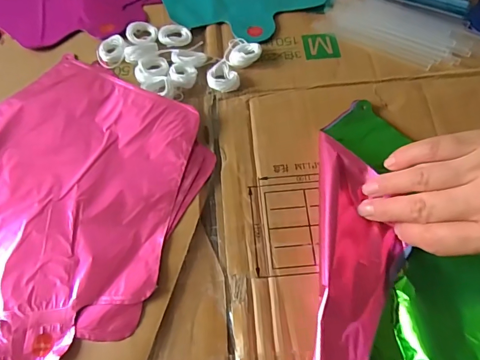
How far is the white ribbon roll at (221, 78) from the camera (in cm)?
35.1
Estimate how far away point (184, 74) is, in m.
0.35
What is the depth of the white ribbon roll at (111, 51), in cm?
36.9
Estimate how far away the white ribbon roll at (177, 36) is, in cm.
37.5
